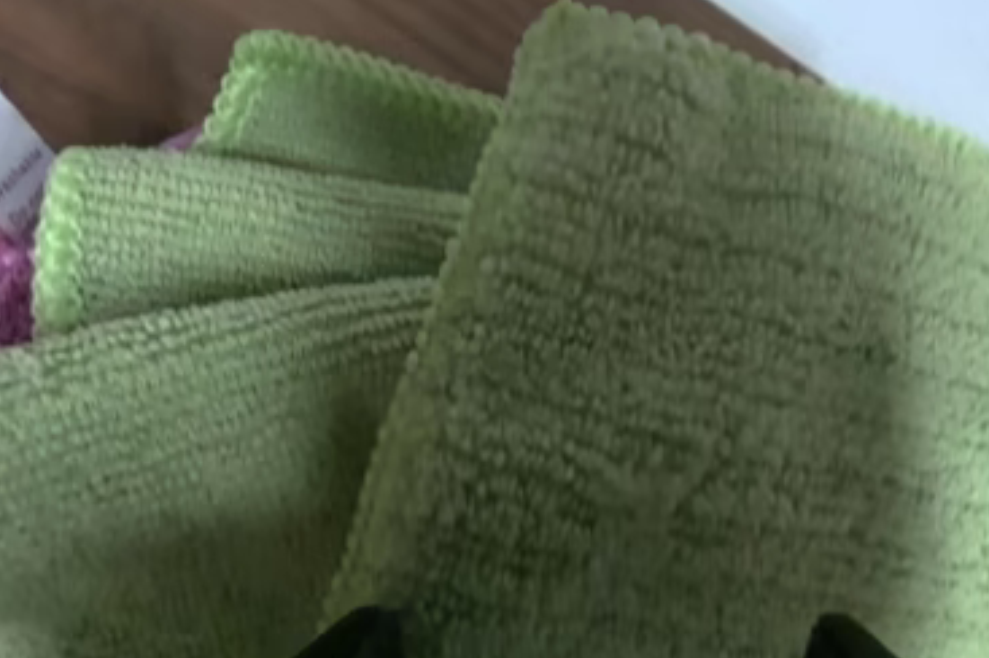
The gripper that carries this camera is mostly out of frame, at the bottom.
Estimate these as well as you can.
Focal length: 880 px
### distance gripper fingertips→the green cloth at pixel (623, 556)?
0.011 m

